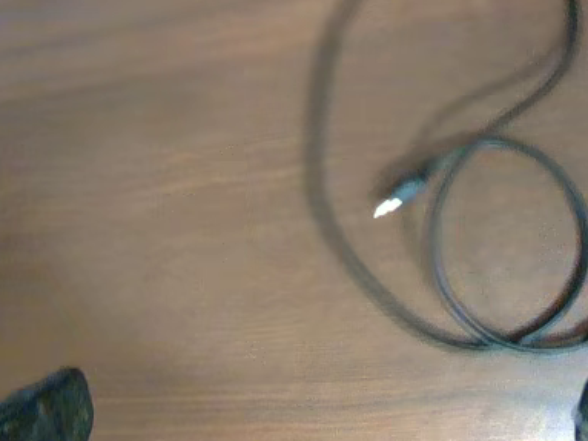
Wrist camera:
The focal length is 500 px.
Estimate the distance that separates pixel (406, 438) and pixel (163, 338). (Unit: centimeters) Format: JSON
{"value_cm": 19}
Estimate the distance that separates pixel (60, 392) and pixel (301, 11). (Unit: centimeters) Format: JSON
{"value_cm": 35}
Estimate the distance that separates pixel (39, 269) and pixel (247, 88). (Unit: centimeters) Format: JSON
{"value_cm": 22}
